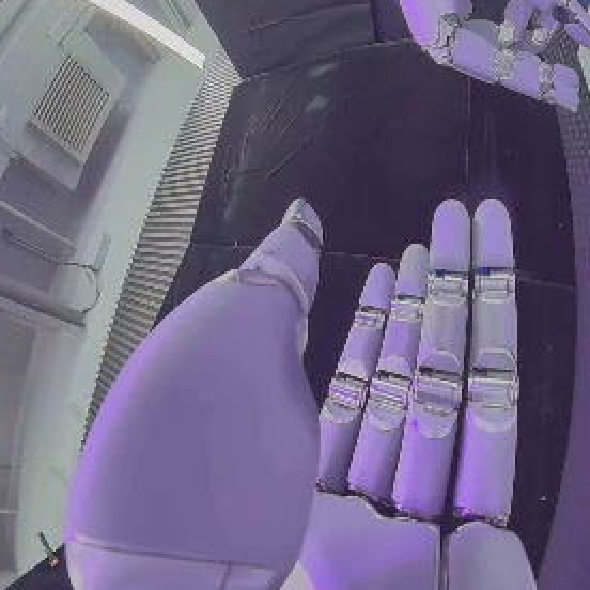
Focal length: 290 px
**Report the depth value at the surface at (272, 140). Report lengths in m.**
Roughly 1.064 m

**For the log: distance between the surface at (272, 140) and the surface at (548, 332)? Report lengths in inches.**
Roughly 40.4 in

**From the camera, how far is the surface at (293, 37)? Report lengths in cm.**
Roughly 109.4 cm

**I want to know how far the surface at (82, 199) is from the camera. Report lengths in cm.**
Roughly 168.4 cm

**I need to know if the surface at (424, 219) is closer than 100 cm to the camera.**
Yes

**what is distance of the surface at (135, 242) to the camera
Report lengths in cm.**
Roughly 131.4 cm

